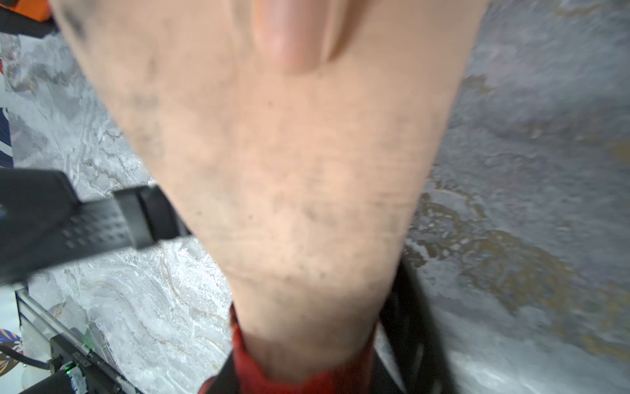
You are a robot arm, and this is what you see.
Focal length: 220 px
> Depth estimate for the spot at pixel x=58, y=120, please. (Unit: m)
about 0.282 m
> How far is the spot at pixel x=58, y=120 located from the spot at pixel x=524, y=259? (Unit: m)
about 0.464 m
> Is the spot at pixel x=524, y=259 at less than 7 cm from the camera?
no
